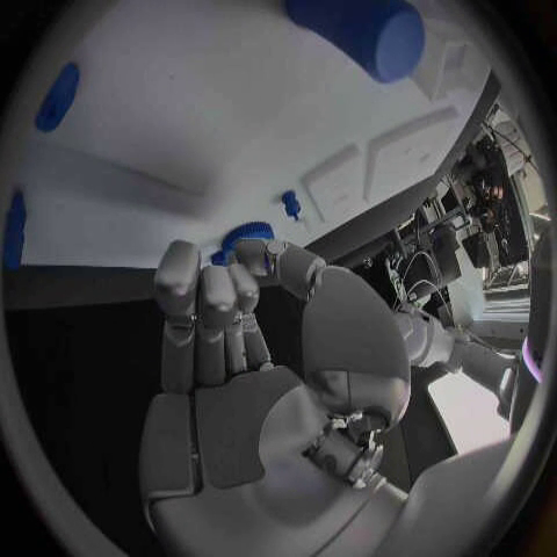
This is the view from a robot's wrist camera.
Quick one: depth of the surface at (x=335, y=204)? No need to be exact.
17 cm
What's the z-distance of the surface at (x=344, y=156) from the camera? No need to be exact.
10 cm
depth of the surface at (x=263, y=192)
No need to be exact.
12 cm
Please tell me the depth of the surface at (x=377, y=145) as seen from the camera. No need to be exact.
10 cm
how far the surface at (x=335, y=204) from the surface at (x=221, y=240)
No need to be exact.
13 cm
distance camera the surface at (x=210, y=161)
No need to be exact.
7 cm
